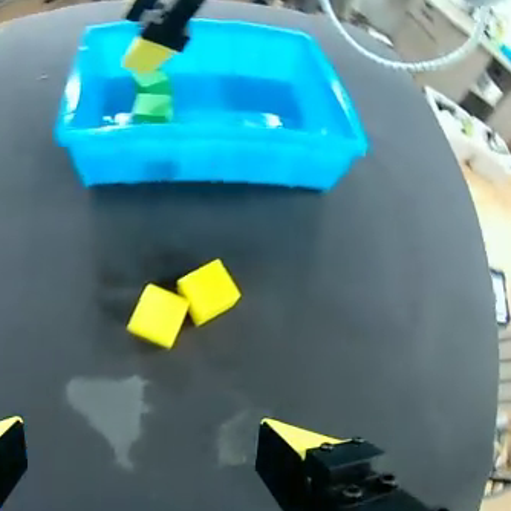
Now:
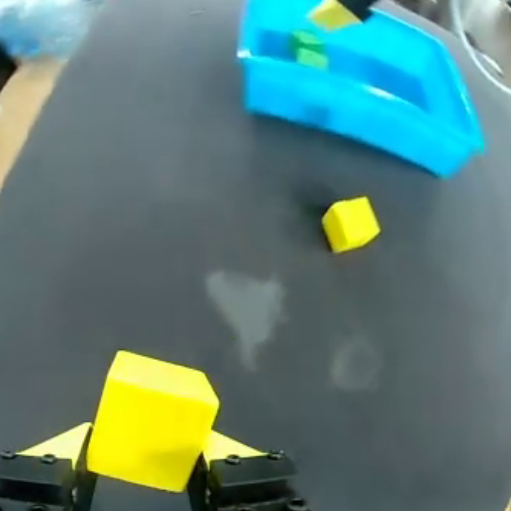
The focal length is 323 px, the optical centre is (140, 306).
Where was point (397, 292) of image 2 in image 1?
[282, 347]
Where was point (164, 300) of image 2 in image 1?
[30, 415]
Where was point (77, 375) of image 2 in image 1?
out of view
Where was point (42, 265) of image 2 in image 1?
out of view
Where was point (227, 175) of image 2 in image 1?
[68, 269]
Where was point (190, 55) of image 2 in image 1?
[30, 133]
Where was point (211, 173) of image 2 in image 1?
[53, 271]
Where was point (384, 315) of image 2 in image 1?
[271, 377]
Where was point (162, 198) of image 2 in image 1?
[10, 309]
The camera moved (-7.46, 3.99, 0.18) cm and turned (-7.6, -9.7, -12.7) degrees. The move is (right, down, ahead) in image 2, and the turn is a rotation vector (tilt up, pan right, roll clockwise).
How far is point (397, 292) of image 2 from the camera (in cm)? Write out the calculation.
Match in image 1: (282, 347)
Lens distortion: too large to triangulate
Depth by eye ≈ 20.1 cm
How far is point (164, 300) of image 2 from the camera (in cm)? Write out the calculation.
Match in image 1: (30, 415)
Lens distortion: too large to triangulate
Depth by eye ≈ 24.4 cm
